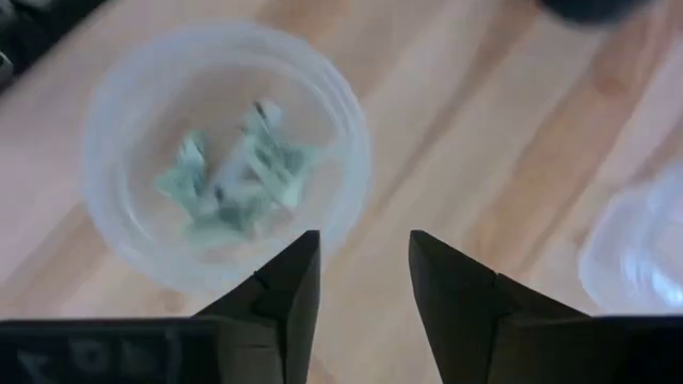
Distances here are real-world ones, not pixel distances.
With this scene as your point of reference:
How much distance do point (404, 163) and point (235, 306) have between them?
147mm

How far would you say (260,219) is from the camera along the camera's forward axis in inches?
7.01

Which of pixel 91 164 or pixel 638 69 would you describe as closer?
pixel 91 164

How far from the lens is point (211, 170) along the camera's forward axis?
179 mm

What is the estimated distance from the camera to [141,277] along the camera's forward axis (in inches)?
6.63

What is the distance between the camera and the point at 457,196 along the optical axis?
0.194 m

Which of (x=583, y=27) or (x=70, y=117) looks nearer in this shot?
(x=70, y=117)

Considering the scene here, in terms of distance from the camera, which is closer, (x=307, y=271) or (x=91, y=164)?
(x=307, y=271)

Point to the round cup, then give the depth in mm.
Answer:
[224, 149], 181 mm

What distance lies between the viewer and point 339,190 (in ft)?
0.612

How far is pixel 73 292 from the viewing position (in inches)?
6.45

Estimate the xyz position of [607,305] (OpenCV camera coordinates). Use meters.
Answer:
(0.153, 0.065, 0.195)

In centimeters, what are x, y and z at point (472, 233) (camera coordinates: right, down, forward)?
(7.4, 2.4, 19.2)

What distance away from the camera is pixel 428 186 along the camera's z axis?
0.193 meters

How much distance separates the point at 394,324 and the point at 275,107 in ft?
0.425

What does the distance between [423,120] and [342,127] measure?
47 mm

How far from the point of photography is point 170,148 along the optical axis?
17.8 centimetres

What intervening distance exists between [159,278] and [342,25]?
168mm
